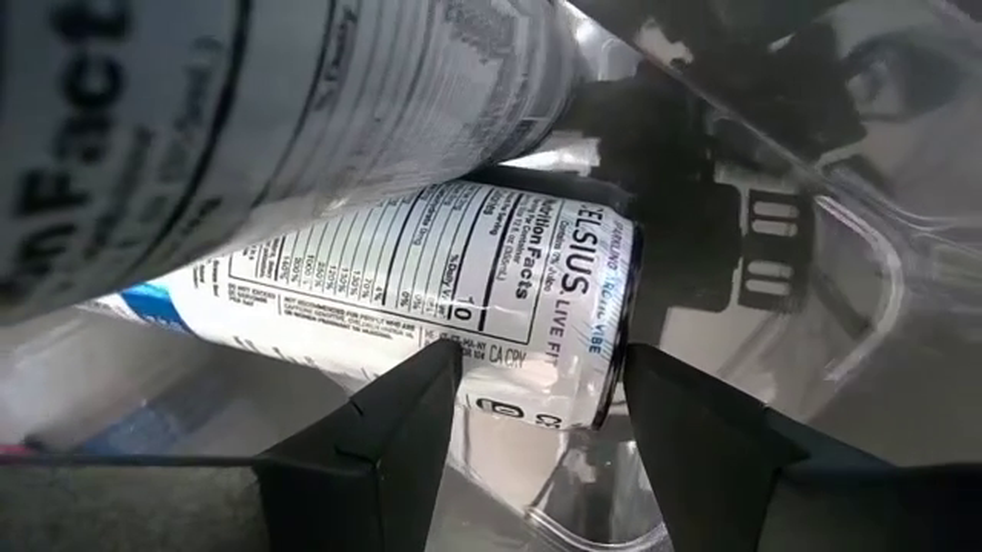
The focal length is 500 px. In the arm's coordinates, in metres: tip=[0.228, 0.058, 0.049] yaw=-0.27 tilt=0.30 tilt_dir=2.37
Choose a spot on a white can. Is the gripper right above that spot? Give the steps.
White can: at (462, 292)
Spot straight below the gripper: (541, 368)
Gap right in the image ≈ -0.016 m
Gap up in the image ≈ 0.017 m
Image right, in the arm's axes = (cos(yaw), sin(yaw)) = (cos(-0.27), sin(-0.27)) = (0.964, -0.267)
Image up, in the arm's axes = (-sin(yaw), cos(yaw)) = (0.267, 0.964)
Move = gap right * image right + gap up * image up = -0.016 * (0.964, -0.267) + 0.017 * (0.267, 0.964) = (-0.011, 0.021) m
Target = tip + move = (0.228, 0.058) + (-0.011, 0.021) = (0.217, 0.079) m
Length of the move = sqrt((-0.011)^2 + 0.021^2) = 0.024 m
Lined up (within 0.02 m)? 0.024 >= 0.02, so no
